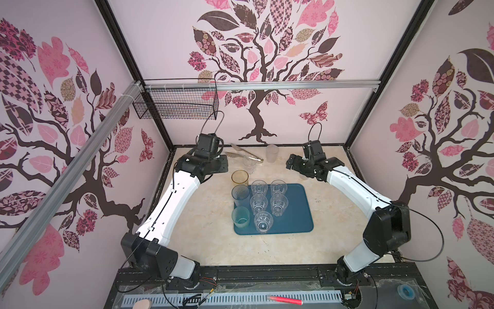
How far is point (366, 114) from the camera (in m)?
1.059
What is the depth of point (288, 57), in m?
0.855
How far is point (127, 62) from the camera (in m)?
0.819
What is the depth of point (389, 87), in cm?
92.1
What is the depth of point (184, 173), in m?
0.495
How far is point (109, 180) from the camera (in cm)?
74.1
